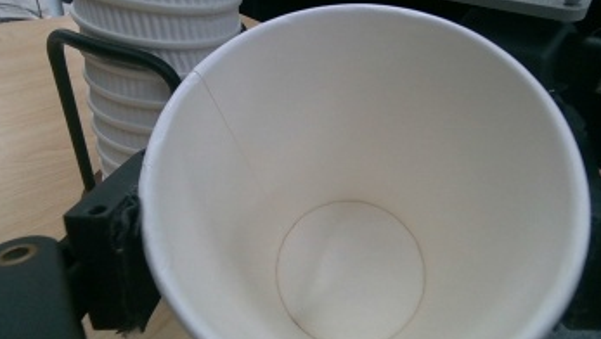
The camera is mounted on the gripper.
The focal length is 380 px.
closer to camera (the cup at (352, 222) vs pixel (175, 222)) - pixel (175, 222)
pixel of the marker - marker not found
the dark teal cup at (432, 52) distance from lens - not found
